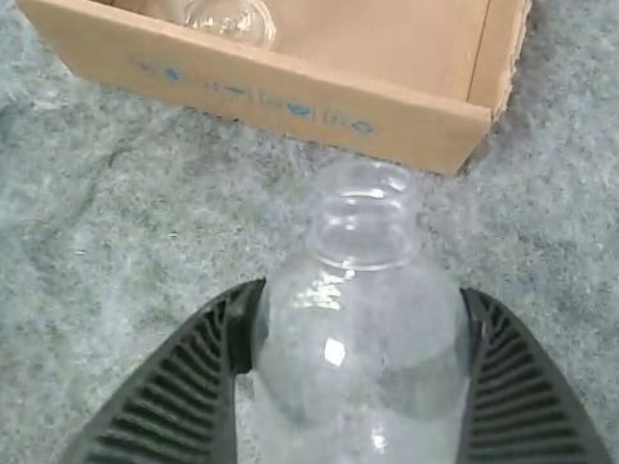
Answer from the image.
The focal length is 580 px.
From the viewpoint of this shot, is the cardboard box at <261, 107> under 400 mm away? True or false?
true
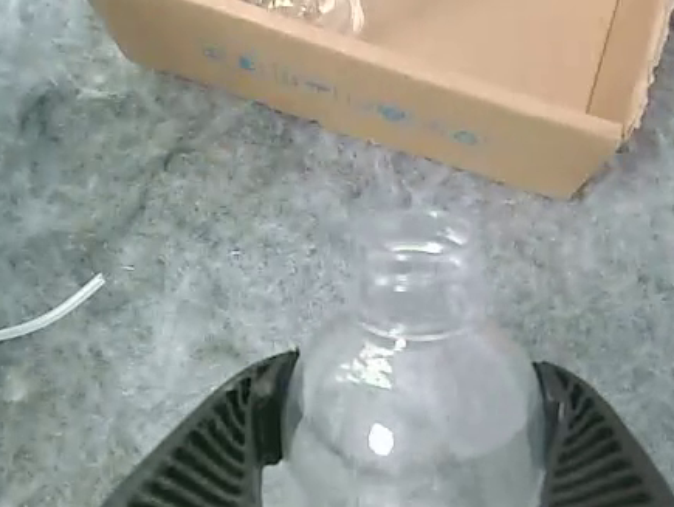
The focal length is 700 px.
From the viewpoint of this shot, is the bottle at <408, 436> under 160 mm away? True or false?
true
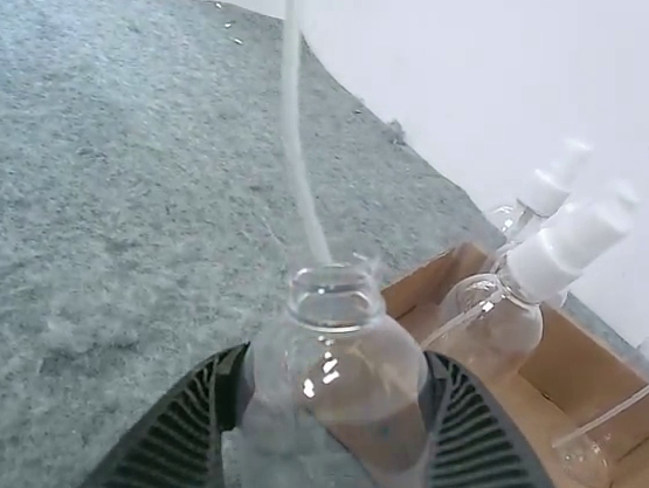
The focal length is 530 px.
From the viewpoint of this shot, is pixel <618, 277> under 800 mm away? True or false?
true
